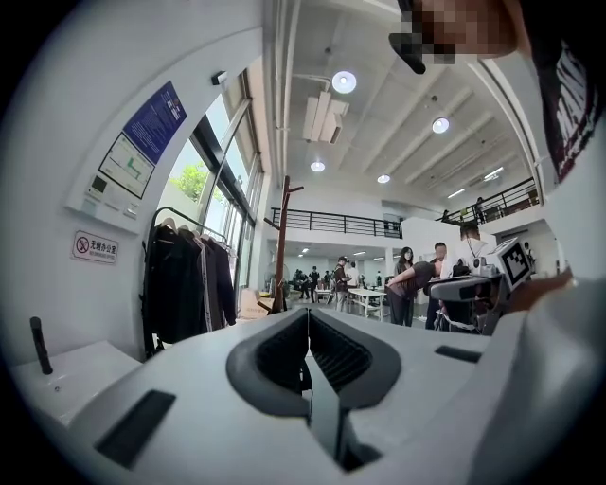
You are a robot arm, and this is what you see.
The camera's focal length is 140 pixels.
the point at (297, 119) camera range - 3.4 m
nearer of the point at (391, 167) and the point at (236, 240) - the point at (236, 240)
more distant: the point at (428, 212) or the point at (204, 188) - the point at (428, 212)
distance the point at (428, 212) to the point at (240, 125) - 8.6 m
the point at (240, 125) distance from viewpoint - 2.4 m
the point at (199, 274) distance from lens - 0.8 m
